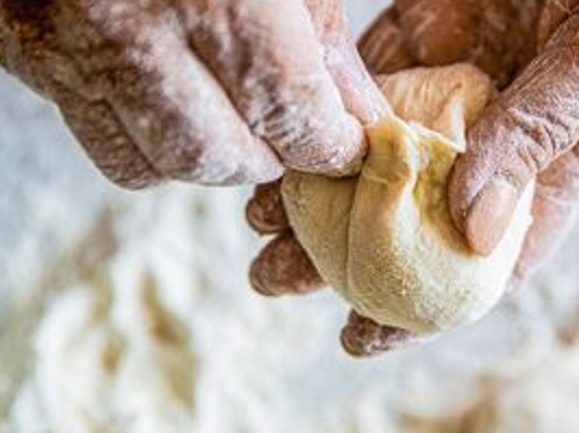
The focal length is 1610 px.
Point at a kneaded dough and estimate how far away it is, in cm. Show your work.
Location: (408, 212)
Opposite edges: (395, 325), (423, 68)
Span in the image = √((423 − 395)² + (325 − 68)²) = 259 px
Physical span ≈ 6.8 cm
Distance = focal length × physical span ÷ span in the image = 1610 × 6.8 ÷ 259 = 42.3 cm
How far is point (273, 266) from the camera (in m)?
0.462
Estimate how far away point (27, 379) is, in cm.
52.0
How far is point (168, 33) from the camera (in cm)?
36.6
